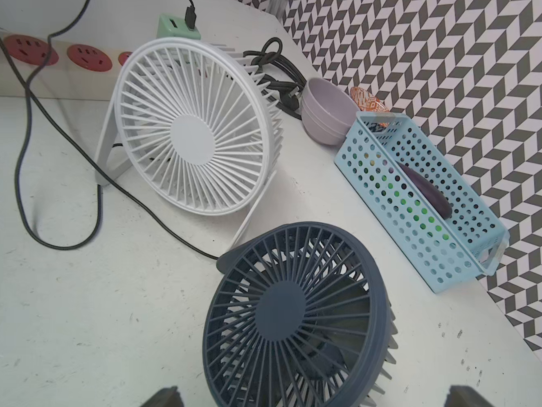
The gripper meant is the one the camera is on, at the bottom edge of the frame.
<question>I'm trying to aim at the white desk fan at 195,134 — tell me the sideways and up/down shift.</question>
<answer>left: 86 millimeters; up: 57 millimeters</answer>
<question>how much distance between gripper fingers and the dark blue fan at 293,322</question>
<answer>68 millimeters</answer>
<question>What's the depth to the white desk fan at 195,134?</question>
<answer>224 millimeters</answer>
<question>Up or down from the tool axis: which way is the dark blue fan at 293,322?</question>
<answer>down</answer>
